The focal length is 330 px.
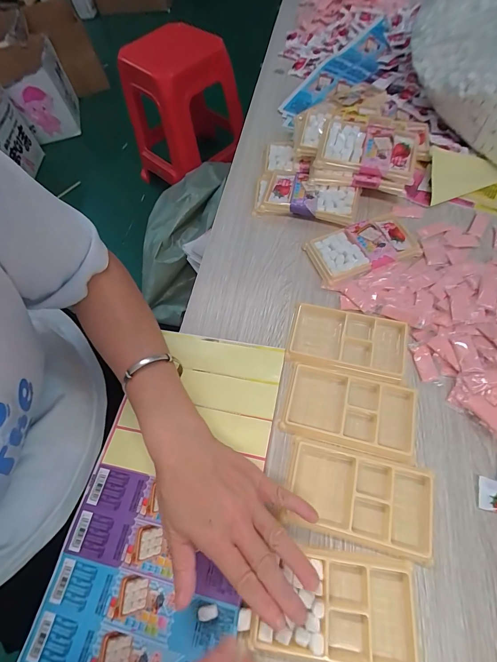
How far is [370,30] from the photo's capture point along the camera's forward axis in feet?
2.646

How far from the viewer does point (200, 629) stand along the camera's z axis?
0.274 meters

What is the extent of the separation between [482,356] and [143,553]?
1.307 feet

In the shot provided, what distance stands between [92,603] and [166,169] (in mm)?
1442

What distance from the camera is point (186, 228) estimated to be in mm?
1154

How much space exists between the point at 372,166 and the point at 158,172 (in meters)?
1.217

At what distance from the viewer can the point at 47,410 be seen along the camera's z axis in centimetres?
31.9

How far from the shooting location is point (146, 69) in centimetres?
115.5

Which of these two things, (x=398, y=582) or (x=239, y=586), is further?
(x=398, y=582)

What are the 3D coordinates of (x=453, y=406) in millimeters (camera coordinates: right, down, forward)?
(219, 81, 350)

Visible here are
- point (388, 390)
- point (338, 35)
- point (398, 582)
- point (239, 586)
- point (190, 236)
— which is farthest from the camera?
point (190, 236)

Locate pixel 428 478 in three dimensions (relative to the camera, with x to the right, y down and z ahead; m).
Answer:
(0.172, 0.141, 0.314)

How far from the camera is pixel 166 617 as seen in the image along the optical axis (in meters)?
0.280

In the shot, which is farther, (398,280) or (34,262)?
(398,280)

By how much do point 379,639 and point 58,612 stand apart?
0.906 ft

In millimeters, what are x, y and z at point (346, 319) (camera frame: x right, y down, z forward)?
(119, -14, 397)

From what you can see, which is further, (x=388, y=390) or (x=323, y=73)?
(x=323, y=73)

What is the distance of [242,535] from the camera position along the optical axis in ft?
0.863

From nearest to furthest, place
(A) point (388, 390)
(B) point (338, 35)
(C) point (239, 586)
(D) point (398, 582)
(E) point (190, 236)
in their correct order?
(C) point (239, 586) < (D) point (398, 582) < (A) point (388, 390) < (B) point (338, 35) < (E) point (190, 236)

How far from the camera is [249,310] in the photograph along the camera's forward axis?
0.424 m

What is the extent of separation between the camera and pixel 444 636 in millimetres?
267

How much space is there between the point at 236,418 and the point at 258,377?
51 millimetres

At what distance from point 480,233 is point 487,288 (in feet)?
0.384
